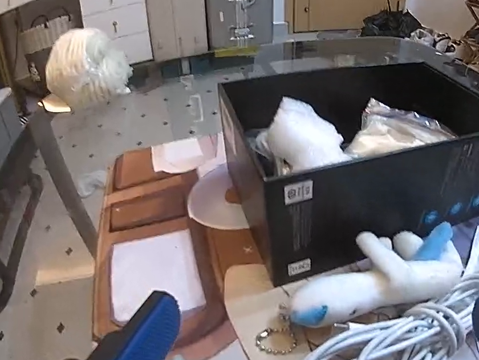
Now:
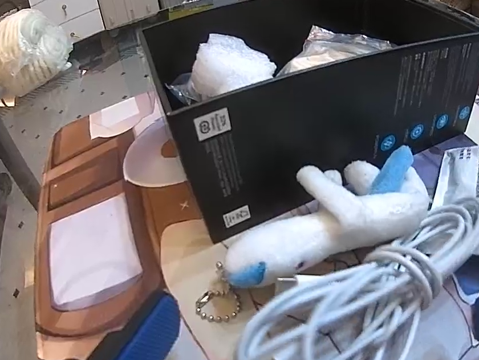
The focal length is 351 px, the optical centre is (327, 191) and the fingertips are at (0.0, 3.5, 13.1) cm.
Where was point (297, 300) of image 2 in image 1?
[349, 341]
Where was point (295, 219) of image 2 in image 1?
[352, 274]
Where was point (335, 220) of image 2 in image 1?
[385, 279]
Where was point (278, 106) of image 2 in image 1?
[352, 182]
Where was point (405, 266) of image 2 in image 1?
[437, 320]
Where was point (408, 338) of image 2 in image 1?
out of view
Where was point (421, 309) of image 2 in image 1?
[447, 356]
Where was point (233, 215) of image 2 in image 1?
[296, 266]
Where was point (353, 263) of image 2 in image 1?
[394, 316]
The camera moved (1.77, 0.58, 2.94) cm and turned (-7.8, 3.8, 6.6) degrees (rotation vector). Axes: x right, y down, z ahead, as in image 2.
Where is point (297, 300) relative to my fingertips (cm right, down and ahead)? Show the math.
Same point in image 1: (349, 341)
Lens distortion: too large to triangulate
Depth ≈ 11.1 cm
Right of the camera ≈ -1.0 cm
Down from the camera ≈ 3.6 cm
Offset = (right, down, depth) - fingertips = (-1.0, 3.6, 11.1) - (0.0, 3.5, 13.1) = (-1.0, 0.1, -2.0) cm
Between the fingers? yes
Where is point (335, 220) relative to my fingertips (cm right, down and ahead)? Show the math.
Same point in image 1: (385, 279)
Lens distortion: too large to triangulate
Depth ≈ 13.4 cm
Right of the camera = (x - centre x) * depth / focal length = (335 - 327) * 13.4 / 351 = 0.3 cm
Down from the camera = (y - centre y) * depth / focal length = (220 - 191) * 13.4 / 351 = 1.1 cm
Offset = (right, down, depth) - fingertips = (0.3, 1.1, 13.4) - (0.0, 3.5, 13.1) = (0.3, -2.4, 0.3) cm
Between the fingers? no
